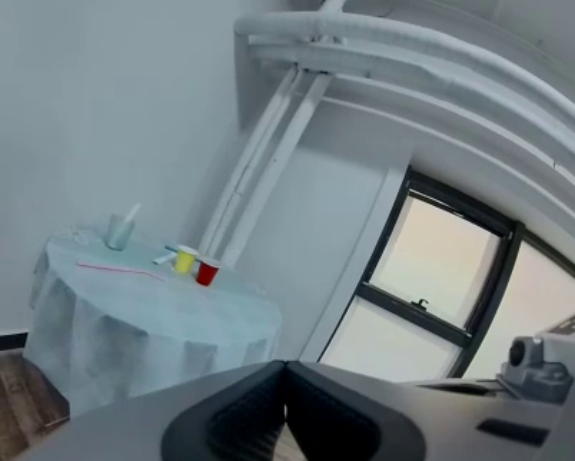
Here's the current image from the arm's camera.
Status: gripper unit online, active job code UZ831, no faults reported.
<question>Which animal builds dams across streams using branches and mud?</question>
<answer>Beavers build dams out of branches and mud.</answer>
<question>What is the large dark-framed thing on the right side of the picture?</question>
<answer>It is a window with frosted-looking panes.</answer>
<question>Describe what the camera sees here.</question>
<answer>A round table draped in a pale cloth stands against a white wall, with a few cups and some small items on it. White pipes run up the wall and across the ceiling, and dark-framed windows are on the right. Black gripper fingers show at the bottom of the view, which is tilted.</answer>
<question>From where this photo was taken, how far away is the cup at (118,231)? Tell me briefly.</question>
<answer>The cup at (118,231) sits 54.3 cm from the camera.</answer>
<question>What distance separates the thin pink straw at (112,268) from the cup at (118,231)? Use a full sentence.</question>
<answer>The actual distance between the thin pink straw at (112,268) and the cup at (118,231) is close to 15.3 cm.</answer>
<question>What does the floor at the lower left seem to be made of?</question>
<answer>It looks like brown wood or wood-effect planks.</answer>
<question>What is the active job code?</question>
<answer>UZ831</answer>
